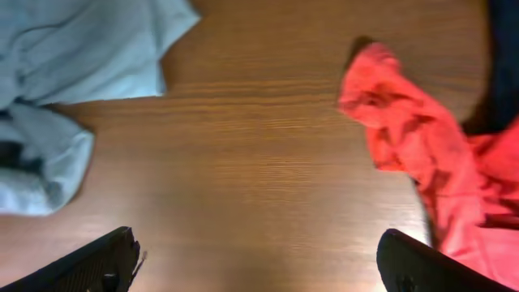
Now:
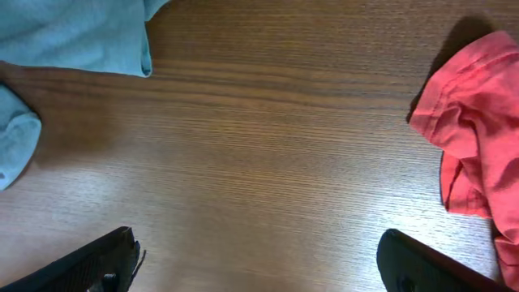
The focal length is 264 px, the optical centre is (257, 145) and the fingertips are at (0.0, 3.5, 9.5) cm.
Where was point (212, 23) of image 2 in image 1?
[200, 58]
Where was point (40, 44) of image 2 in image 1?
[89, 84]
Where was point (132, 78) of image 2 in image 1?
[150, 99]
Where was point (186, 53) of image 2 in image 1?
[184, 78]
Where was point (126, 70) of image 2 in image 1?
[147, 93]
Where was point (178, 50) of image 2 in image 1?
[178, 77]
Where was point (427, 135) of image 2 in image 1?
[350, 115]
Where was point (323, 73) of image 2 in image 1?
[275, 81]
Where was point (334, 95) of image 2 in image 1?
[285, 95]
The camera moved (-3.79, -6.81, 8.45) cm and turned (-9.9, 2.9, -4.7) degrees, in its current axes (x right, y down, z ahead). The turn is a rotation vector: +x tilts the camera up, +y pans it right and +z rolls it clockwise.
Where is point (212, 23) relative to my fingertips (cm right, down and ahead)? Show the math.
In image 1: (200, 58)
Lens distortion: small
With the camera's turn undone = (200, 58) rotated by (9.9, -2.9, 4.7) degrees = (191, -3)
Parallax in y = -3 - 23 = -26 px
Pixels from centre = -3 - 145 = -148 px
Depth = (focal length * move down - pixels from centre * move ahead) / parallax = (264 * (-6.81) - (-148) * 8.45) / (-26) = (-1797.84 - (-1250.6)) / (-26) = -547.24 / (-26) = 21.0 cm
Right of the camera = (x - centre x) * depth / focal length = (212 - 257) * 21.0 / 264 = -3.6 cm
Down from the camera = (y - centre y) * depth / focal length = (23 - 145) * 21.0 / 264 = -9.7 cm
Offset = (right, down, depth) - fingertips = (-3.6, -9.7, 21.0) - (0.0, 3.5, 9.5) = (-3.6, -13.2, 11.5) cm
Between the fingers? no
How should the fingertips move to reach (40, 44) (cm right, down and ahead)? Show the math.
In image 1: (89, 84)
Lens distortion: small
With the camera's turn undone = (89, 84) rotated by (9.9, -2.9, 4.7) degrees = (66, 14)
Parallax in y = 14 - 44 = -30 px
Pixels from centre = 14 - 145 = -131 px
Depth = (focal length * move down - pixels from centre * move ahead) / parallax = (264 * (-6.81) - (-131) * 8.45) / (-30) = (-1797.84 - (-1106.95)) / (-30) = -690.89 / (-30) = 23.0 cm
Right of the camera ~ -19.2 cm
Down from the camera ~ -8.9 cm
Offset = (right, down, depth) - fingertips = (-19.2, -8.9, 23.0) - (0.0, 3.5, 9.5) = (-19.2, -12.4, 13.5) cm
Between the fingers? no
